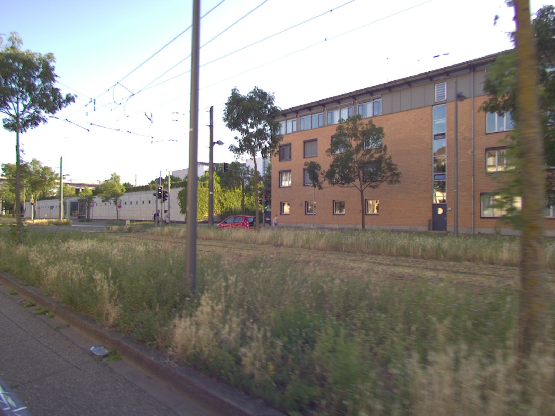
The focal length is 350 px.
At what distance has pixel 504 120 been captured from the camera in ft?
105

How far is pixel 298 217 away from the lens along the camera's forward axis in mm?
40564

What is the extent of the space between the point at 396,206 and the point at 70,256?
1187 inches

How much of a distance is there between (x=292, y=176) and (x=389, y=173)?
11788 mm

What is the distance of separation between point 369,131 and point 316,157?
11789 mm

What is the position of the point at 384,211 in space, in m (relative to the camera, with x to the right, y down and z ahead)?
(10.32, 0.37, 33.83)

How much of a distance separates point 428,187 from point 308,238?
21.2 metres

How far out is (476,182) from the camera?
94.5 ft

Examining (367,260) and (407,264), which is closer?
(407,264)

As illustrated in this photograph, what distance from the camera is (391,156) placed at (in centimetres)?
3349

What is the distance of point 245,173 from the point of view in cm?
3285

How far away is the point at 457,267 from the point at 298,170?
1285 inches

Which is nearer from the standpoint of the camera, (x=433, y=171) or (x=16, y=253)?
(x=16, y=253)

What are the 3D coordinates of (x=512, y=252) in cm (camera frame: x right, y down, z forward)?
(666, 124, 1007)

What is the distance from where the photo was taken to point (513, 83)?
8.37ft

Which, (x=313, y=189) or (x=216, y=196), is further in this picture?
(x=216, y=196)

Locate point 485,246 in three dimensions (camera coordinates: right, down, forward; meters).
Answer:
(6.10, 1.11, 10.37)

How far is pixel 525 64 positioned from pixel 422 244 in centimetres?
964

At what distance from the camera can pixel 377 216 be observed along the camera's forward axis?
34.3 m

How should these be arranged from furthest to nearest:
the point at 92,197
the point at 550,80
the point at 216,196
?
the point at 92,197 > the point at 216,196 > the point at 550,80

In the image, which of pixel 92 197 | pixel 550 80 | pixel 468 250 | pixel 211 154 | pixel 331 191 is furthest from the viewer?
pixel 92 197

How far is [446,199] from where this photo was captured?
3504 centimetres

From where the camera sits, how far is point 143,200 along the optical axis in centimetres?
6453
